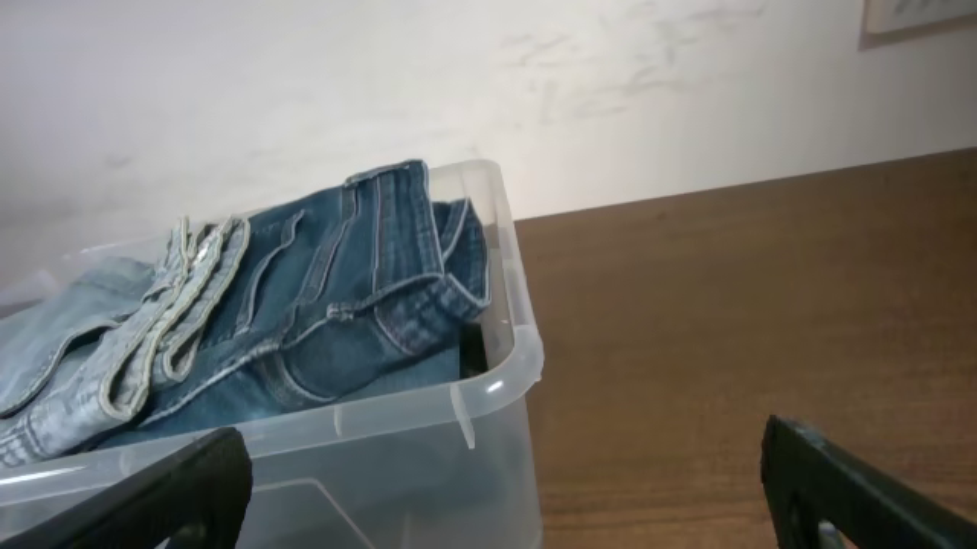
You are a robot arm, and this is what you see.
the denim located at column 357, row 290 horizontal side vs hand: Left.
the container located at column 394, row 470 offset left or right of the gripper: 41 millimetres to the left.
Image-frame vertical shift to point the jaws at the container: Down.
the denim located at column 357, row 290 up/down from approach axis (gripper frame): 47 millimetres down.
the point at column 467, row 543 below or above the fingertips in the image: Below.
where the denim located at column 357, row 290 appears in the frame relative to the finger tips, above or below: Above.
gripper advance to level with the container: 93 millimetres.
